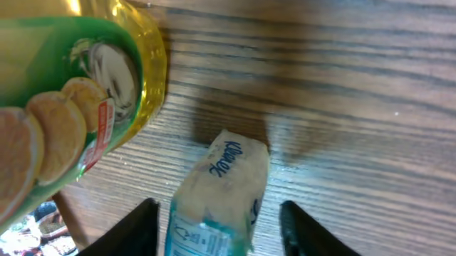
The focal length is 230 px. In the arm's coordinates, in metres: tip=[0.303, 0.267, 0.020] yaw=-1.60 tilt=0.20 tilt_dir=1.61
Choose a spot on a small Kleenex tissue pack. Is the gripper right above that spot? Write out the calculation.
Small Kleenex tissue pack: at (229, 171)
Where the gripper would land: (236, 172)
Error right in the picture ≈ 0.001 m
Error up in the picture ≈ 0.021 m
Picture right, in the arm's axes = (cos(yaw), sin(yaw)) = (cos(-1.60), sin(-1.60)) = (-0.029, -1.000)
Picture up, in the arm's axes = (-sin(yaw), cos(yaw)) = (1.000, -0.029)
Move = error right × picture right + error up × picture up = 0.001 × (-0.029, -1.000) + 0.021 × (1.000, -0.029) = (0.021, -0.002) m
Target = tip + move = (0.303, 0.267) + (0.021, -0.002) = (0.324, 0.265) m
Length of the move = √(0.021² + (-0.002)²) = 0.021 m
Lined up (within 0.02 m)? 0.021 ≥ 0.02, so no
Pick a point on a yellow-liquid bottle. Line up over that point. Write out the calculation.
Yellow-liquid bottle: at (64, 92)
Where the gripper would land: (236, 172)
Error right in the picture ≈ -0.035 m
Error up in the picture ≈ 0.056 m
Picture right, in the arm's axes = (cos(yaw), sin(yaw)) = (cos(-1.60), sin(-1.60)) = (-0.029, -1.000)
Picture up, in the arm's axes = (-sin(yaw), cos(yaw)) = (1.000, -0.029)
Move = error right × picture right + error up × picture up = -0.035 × (-0.029, -1.000) + 0.056 × (1.000, -0.029) = (0.057, 0.033) m
Target = tip + move = (0.303, 0.267) + (0.057, 0.033) = (0.360, 0.300) m
Length of the move = √(0.057² + 0.033²) = 0.066 m
Lined up before moving (within 0.02 m)? 0.066 ≥ 0.02, so no
